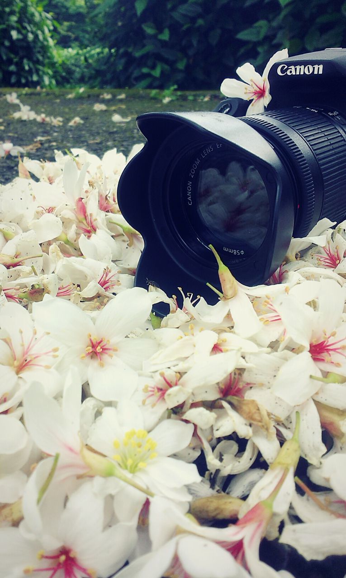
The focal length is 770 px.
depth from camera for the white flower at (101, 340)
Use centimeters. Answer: 28.6 centimeters.
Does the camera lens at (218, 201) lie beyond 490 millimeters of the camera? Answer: No.
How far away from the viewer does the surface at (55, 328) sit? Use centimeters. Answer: 27.9 centimeters.
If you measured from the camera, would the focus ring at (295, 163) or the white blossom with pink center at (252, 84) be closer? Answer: The focus ring.
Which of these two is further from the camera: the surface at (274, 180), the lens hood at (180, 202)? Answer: The lens hood at (180, 202).
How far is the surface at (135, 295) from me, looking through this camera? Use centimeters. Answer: 29.0 centimeters.
